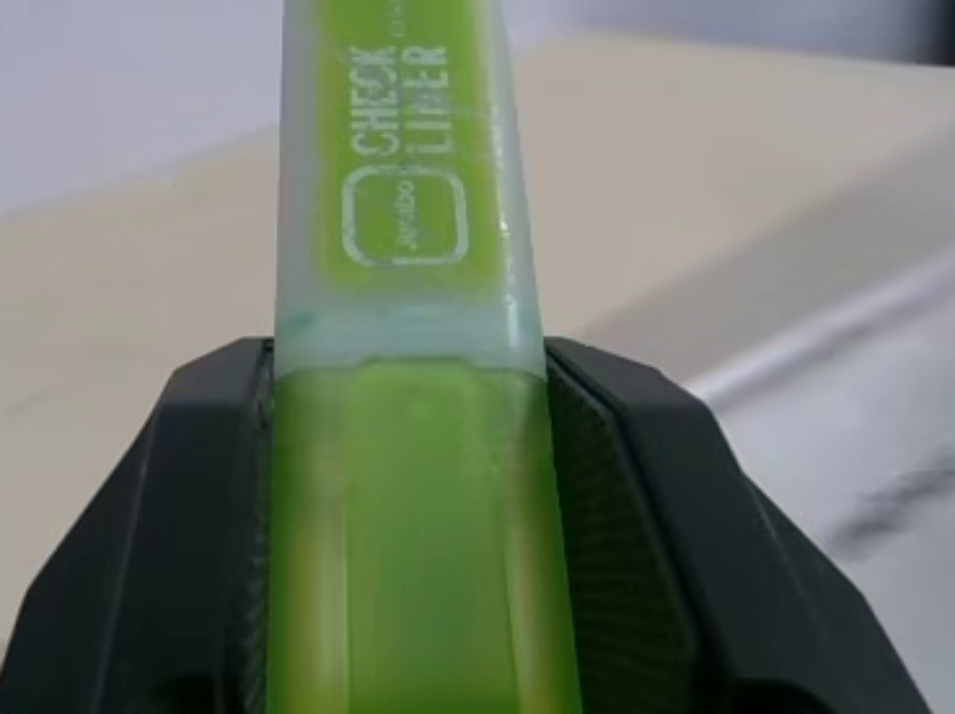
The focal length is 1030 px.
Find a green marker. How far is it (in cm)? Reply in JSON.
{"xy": [420, 635], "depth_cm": 7.7}
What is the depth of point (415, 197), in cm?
9.7
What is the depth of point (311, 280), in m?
0.093
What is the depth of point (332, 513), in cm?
8.1
